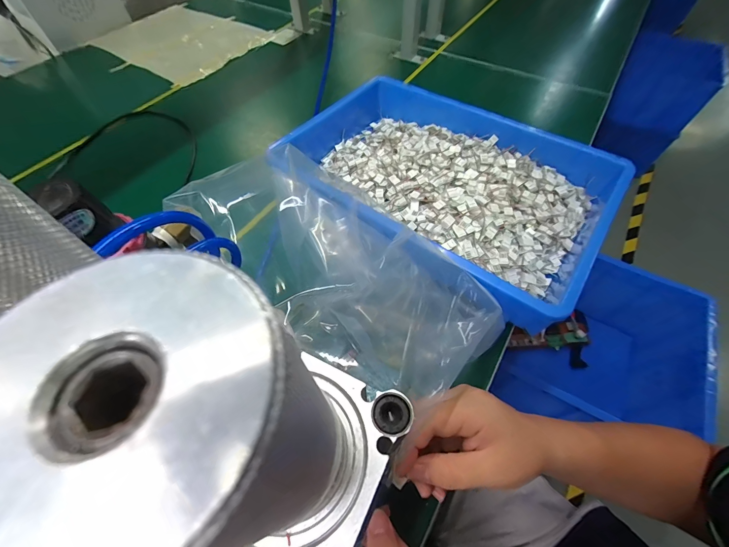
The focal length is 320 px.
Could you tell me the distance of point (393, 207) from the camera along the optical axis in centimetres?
47.5

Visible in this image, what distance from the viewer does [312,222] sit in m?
0.330

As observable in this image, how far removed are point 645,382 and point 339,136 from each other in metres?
0.917

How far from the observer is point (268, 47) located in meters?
0.802

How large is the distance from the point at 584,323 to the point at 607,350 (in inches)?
3.56

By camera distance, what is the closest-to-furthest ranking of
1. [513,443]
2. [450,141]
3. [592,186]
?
[513,443]
[592,186]
[450,141]

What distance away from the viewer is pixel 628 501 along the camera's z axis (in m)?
0.303

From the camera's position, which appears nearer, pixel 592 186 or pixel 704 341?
pixel 592 186

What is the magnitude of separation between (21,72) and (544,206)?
1.325m

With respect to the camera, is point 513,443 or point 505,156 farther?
point 505,156

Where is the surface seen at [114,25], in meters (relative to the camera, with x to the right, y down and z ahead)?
(-0.688, -0.680, 0.872)

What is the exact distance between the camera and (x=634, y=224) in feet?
4.731

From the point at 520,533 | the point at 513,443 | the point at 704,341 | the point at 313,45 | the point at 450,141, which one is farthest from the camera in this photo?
the point at 313,45

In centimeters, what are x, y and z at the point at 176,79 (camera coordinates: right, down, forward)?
(-43.7, -45.2, 73.8)

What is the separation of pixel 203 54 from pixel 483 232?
0.811 m

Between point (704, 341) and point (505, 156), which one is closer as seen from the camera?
point (505, 156)

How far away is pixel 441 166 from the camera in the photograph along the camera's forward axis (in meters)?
0.491

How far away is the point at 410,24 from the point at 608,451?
32.49 inches

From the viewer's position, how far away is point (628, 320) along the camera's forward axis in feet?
2.847

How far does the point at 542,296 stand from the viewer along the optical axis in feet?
1.285

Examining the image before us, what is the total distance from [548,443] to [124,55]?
1.161m

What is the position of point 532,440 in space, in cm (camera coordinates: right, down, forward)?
(13.2, 13.1, 25.0)

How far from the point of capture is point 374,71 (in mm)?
842
